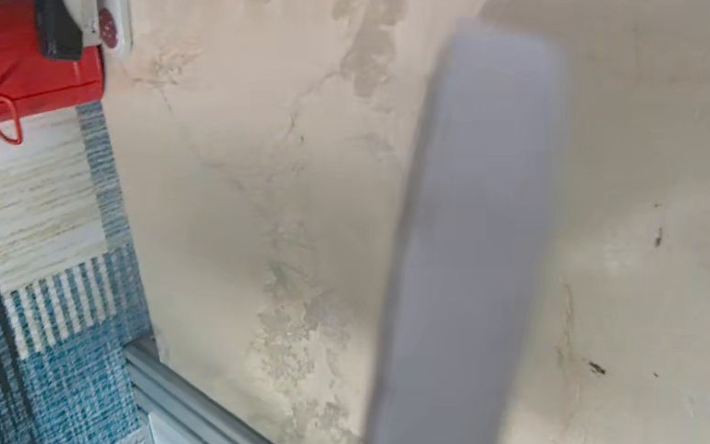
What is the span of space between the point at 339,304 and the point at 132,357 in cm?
39.0

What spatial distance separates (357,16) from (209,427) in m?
0.430

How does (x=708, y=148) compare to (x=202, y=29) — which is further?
(x=202, y=29)

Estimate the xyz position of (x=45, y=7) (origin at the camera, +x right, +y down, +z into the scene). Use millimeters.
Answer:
(-216, -139, 419)

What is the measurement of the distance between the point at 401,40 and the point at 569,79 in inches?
3.27

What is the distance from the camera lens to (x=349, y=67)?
1.052 ft

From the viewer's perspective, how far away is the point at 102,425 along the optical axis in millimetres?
700

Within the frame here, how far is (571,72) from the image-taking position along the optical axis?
0.802ft

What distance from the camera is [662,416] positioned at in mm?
268

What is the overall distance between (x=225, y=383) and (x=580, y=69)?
0.408 metres

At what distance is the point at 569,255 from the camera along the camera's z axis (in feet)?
0.891

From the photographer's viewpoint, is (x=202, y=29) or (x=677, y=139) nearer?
(x=677, y=139)

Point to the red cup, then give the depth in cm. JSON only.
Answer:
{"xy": [14, 64], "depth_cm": 46.6}

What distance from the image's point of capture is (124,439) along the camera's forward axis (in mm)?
727

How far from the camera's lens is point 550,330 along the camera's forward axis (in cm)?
29.2

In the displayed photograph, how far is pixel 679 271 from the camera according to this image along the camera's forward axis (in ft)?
0.796

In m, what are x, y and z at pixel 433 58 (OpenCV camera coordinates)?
(0.035, -0.070, 0.285)
